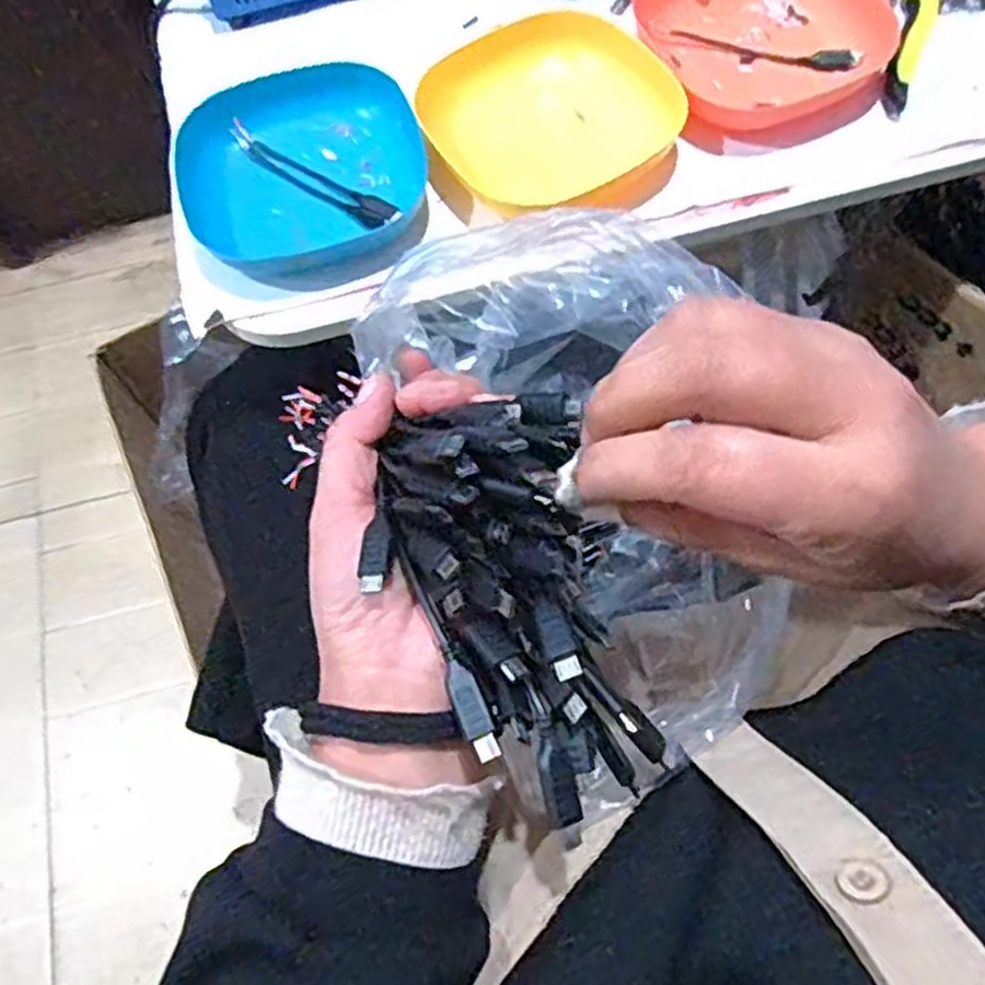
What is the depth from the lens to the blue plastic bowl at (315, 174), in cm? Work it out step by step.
Edge pixels: (173, 174), (427, 174)
True size across the line of sight: about 14.8 cm
Size in pixels = 427 - 173 = 254 px
Focal length: about 830 px
Distance = focal length * true size / size in pixels = 830 * 14.8 / 254 = 48.4 cm
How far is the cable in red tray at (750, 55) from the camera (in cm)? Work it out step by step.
Edge pixels: (670, 34), (859, 56)
True size across the line of sight: about 11.7 cm
Size in pixels = sqrt((859 - 670)^2 + (56 - 34)^2) = 190 px
Distance = focal length * true size / size in pixels = 830 * 11.7 / 190 = 51.1 cm
